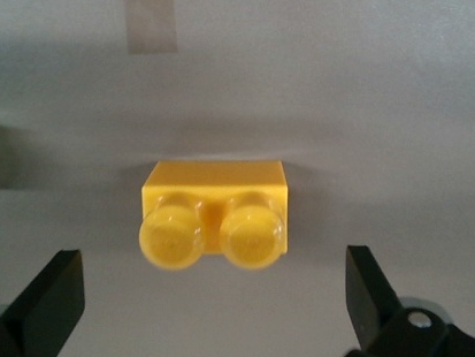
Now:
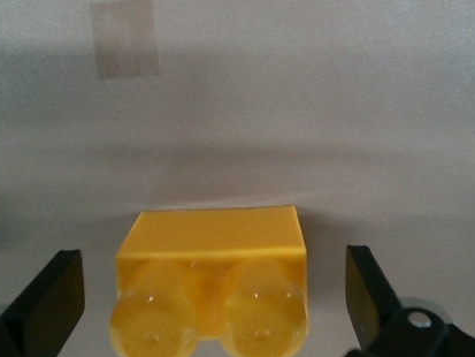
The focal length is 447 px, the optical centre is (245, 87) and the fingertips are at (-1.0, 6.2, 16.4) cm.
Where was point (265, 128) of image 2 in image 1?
[259, 98]
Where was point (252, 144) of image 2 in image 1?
[249, 110]
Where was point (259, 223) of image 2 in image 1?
[252, 171]
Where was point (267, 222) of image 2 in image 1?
[258, 170]
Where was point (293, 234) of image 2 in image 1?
[279, 178]
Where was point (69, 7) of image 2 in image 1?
out of view
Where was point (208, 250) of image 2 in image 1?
[213, 186]
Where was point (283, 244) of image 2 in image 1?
[270, 185]
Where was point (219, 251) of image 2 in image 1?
[220, 187]
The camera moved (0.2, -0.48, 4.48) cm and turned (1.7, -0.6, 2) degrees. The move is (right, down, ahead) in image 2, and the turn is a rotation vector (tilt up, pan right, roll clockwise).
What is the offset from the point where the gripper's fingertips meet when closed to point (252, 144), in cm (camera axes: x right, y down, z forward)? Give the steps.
Match in image 1: (249, 110)
Lens distortion: small
Corrected for the turn = (249, 110) rotated by (-1.7, 0.6, -2) degrees = (255, 123)
Shift in y = 123 - 144 = -21 px
Pixels from centre = 123 - 87 = 36 px
Depth = (focal length * move down - pixels from centre * move ahead) / shift = (447 * (-0.48) - 36 * 4.48) / (-21) = (-214.56 - 161.28) / (-21) = -375.84 / (-21) = 17.9 cm
Right of the camera = (x - centre x) * depth / focal length = (252 - 245) * 17.9 / 447 = 0.3 cm
Down from the camera = (y - centre y) * depth / focal length = (144 - 87) * 17.9 / 447 = 2.3 cm
From the fingertips = (right, down, depth) - fingertips = (0.3, 2.3, 17.9) - (-1.0, 6.2, 16.4) = (1.3, -3.9, 1.5) cm
Is that point where the fingertips would close? no
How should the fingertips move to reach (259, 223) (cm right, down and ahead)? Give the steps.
Match in image 1: (252, 171)
Lens distortion: small
Corrected for the turn = (252, 171) rotated by (-1.7, 0.6, -2) degrees = (260, 184)
Shift in y = 184 - 223 = -39 px
Pixels from centre = 184 - 87 = 97 px
Depth = (focal length * move down - pixels from centre * move ahead) / shift = (447 * (-0.48) - 97 * 4.48) / (-39) = (-214.56 - 434.56) / (-39) = -649.12 / (-39) = 16.6 cm
Right of the camera = (x - centre x) * depth / focal length = (259 - 245) * 16.6 / 447 = 0.5 cm
Down from the camera = (y - centre y) * depth / focal length = (223 - 87) * 16.6 / 447 = 5.1 cm
From the fingertips = (right, down, depth) - fingertips = (0.5, 5.1, 16.6) - (-1.0, 6.2, 16.4) = (1.5, -1.1, 0.2) cm
Is that point where the fingertips would close? maybe
